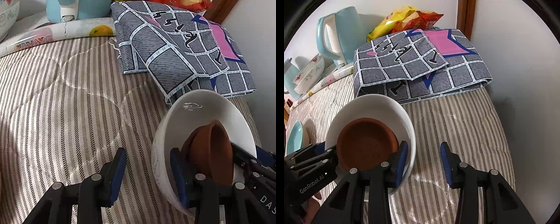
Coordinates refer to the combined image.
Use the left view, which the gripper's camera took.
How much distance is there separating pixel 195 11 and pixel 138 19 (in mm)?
137

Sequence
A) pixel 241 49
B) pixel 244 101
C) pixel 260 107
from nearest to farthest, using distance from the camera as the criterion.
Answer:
pixel 244 101, pixel 260 107, pixel 241 49

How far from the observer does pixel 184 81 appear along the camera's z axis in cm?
12.0

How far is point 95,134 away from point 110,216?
3.36 inches

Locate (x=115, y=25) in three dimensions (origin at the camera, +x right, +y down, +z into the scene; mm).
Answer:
(-35, -128, 168)

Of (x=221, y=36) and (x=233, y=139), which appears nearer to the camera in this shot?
(x=233, y=139)

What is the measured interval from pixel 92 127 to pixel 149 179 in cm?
8.0

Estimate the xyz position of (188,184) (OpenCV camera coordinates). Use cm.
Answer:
(2.9, 4.2, 6.6)

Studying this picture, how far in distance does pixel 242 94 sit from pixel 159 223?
26.1 centimetres

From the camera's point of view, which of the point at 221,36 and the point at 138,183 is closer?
the point at 138,183

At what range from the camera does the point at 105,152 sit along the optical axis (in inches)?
5.11

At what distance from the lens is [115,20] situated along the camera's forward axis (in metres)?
0.17

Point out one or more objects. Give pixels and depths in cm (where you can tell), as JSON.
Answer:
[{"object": "folded grey checked cloth", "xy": [172, 47], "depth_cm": 12.6}, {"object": "brown clay saucer", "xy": [212, 153]}]

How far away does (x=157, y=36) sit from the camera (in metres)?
0.13

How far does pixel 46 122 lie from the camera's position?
12.6 cm

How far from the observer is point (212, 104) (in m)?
0.13

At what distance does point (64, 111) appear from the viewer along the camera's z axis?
0.451 feet

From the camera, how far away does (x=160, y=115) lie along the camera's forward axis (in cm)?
16.2
